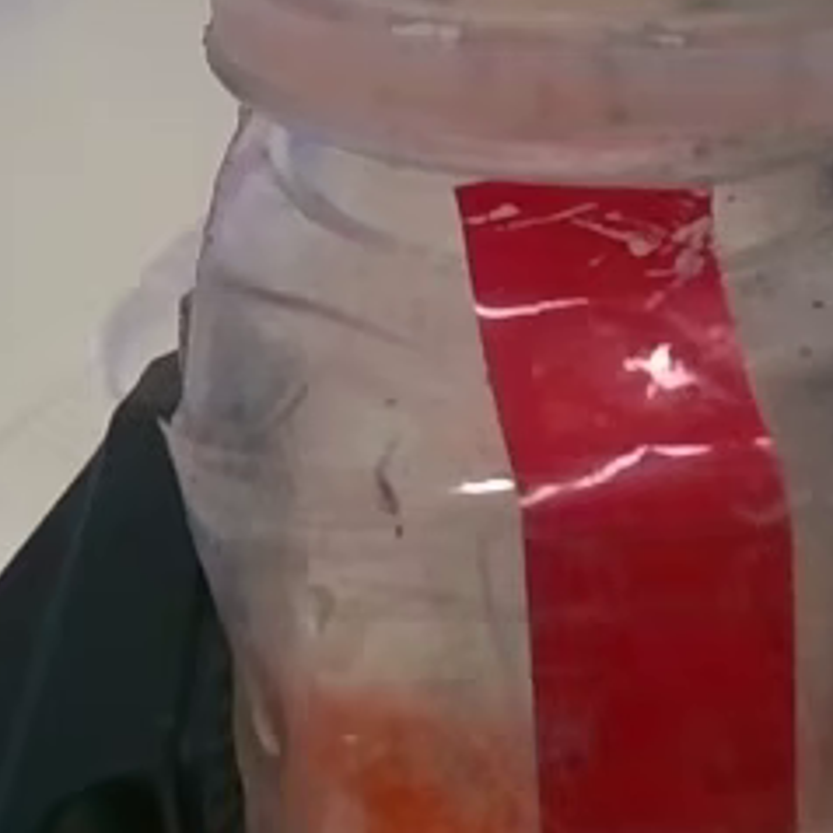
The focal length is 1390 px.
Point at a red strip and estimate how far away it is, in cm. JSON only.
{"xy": [649, 551], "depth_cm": 5.7}
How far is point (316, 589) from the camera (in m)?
0.062
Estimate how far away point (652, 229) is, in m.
0.062
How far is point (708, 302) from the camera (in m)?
0.061
